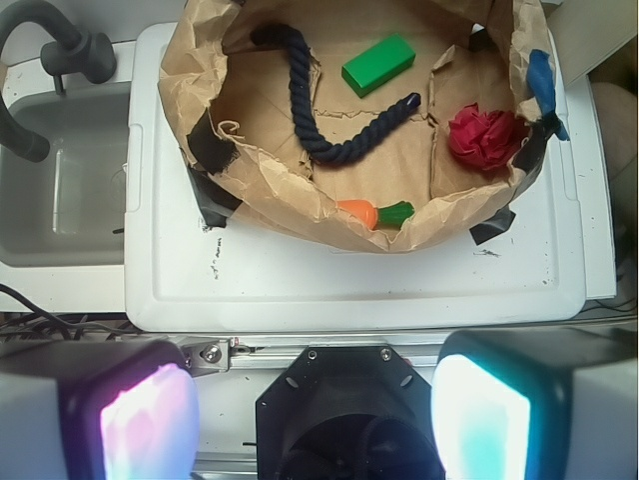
The true length of the green block, not its pixel size, is 6.4 cm.
The breadth of the green block is about 3.1 cm.
